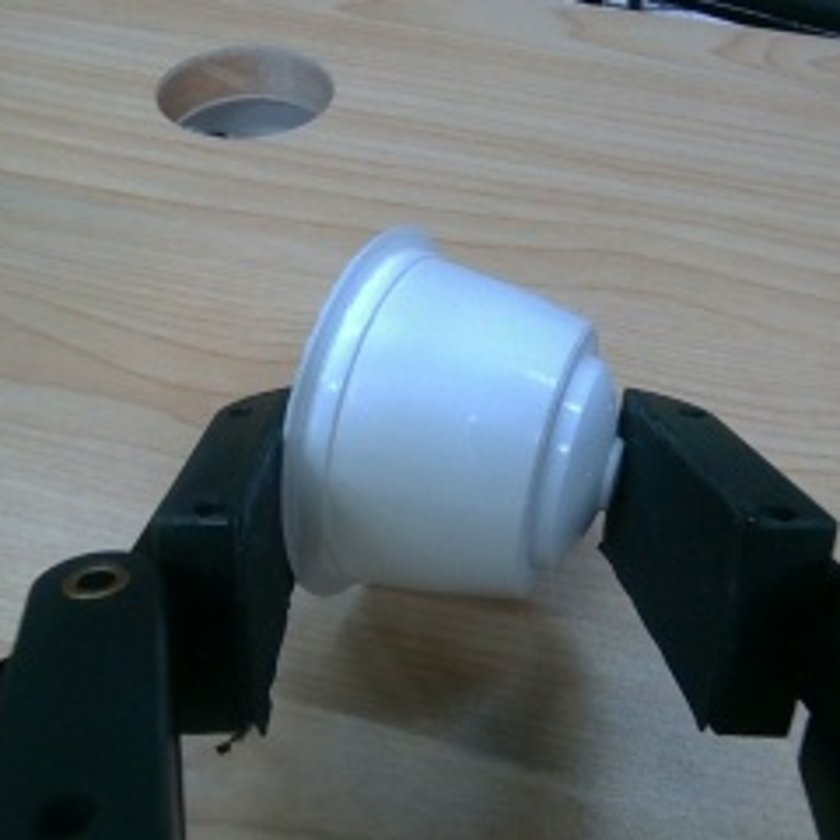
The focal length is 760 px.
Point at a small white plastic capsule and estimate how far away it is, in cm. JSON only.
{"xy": [446, 435], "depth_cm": 8.0}
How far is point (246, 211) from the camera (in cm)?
18.2
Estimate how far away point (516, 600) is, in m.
0.122
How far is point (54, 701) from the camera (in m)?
0.053
